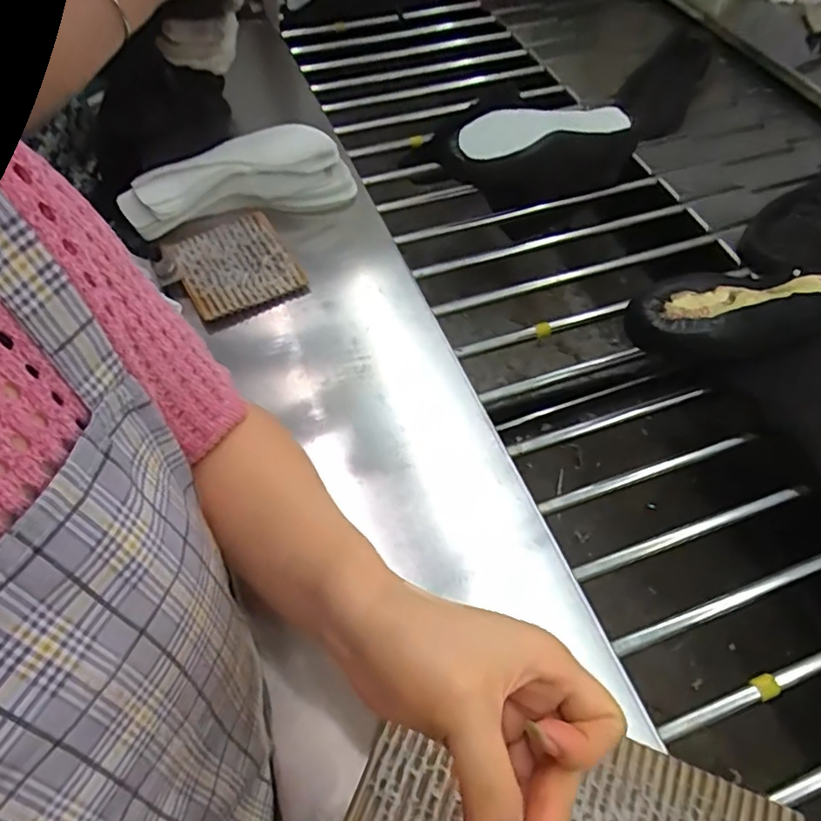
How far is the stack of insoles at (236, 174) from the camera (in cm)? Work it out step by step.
Edges: (115, 201), (344, 161)
Physical size ≈ 26.1 cm
Size in the image = √((344 - 115)² + (201 - 161)²) = 232 px
Focal length ≈ 590 px
Depth = focal length · physical size / size in the image = 590 · 26.1 / 232 = 66.4 cm
